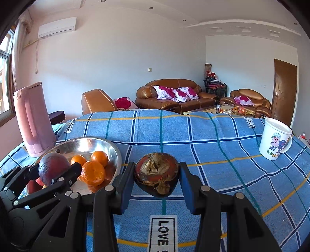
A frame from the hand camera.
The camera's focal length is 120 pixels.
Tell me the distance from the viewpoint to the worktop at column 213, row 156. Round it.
26 cm
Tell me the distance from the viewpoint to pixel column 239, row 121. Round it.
32 cm
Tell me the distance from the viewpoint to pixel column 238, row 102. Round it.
260 cm
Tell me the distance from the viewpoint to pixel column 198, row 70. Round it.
370 cm
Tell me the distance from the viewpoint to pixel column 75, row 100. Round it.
195 cm
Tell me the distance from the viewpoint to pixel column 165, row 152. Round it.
29 cm
